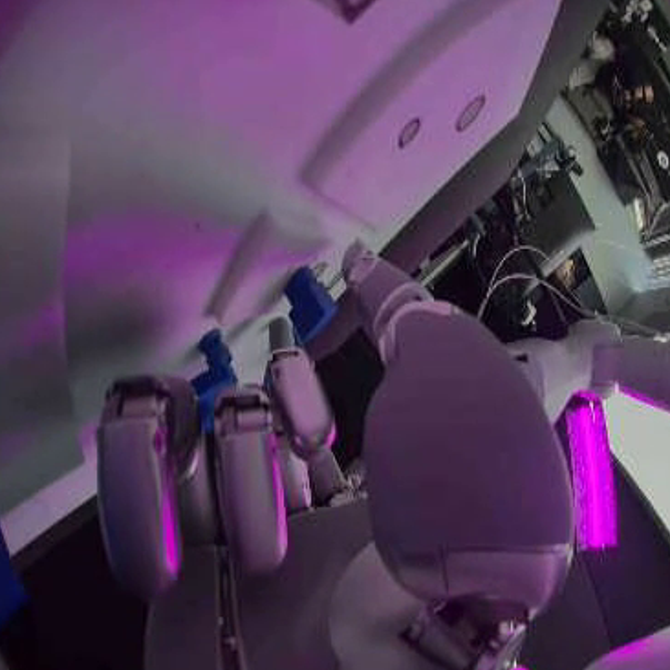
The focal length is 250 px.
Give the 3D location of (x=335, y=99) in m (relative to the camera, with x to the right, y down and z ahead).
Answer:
(-0.001, -0.060, 0.067)

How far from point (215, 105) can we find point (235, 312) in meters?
0.08

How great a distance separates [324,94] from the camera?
0.208 ft

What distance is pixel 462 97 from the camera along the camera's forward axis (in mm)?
86

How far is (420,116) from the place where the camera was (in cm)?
8.5

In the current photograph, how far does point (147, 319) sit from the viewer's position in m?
0.08

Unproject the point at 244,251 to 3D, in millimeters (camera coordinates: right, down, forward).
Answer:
(-36, -26, 93)

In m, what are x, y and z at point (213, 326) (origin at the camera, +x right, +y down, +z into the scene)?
(-0.064, -0.004, 0.123)

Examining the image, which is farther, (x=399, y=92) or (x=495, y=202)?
(x=495, y=202)

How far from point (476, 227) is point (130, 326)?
1.29m

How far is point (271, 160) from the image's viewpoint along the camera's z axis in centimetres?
7.1

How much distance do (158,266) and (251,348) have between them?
12.7cm

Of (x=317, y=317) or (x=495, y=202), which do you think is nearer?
(x=317, y=317)

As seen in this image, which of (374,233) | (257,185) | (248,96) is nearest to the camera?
(248,96)

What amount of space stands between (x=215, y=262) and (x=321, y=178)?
0.153 feet

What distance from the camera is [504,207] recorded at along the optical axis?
0.60 meters

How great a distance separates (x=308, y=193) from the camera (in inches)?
3.71

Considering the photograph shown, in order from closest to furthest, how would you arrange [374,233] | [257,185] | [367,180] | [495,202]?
[257,185], [367,180], [374,233], [495,202]

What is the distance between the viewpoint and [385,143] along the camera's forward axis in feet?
0.29

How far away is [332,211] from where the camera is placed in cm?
11.5

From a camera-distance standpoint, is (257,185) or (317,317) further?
(317,317)

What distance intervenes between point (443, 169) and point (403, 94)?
0.10 metres

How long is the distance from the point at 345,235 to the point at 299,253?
0.04 metres
